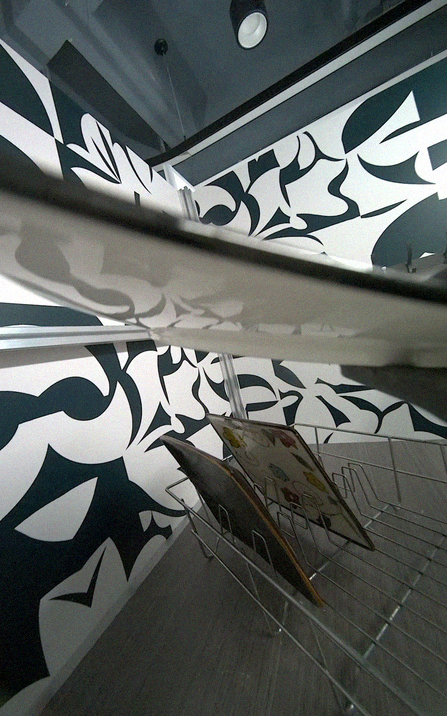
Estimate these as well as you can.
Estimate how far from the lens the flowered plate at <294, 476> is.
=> 380 mm
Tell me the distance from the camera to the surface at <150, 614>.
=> 338 mm
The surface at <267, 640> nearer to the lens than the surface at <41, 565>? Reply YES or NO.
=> YES
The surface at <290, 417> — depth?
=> 841 mm
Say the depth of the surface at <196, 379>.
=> 748 mm
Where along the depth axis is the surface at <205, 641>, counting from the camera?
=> 292 mm
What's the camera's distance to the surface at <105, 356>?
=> 488 mm
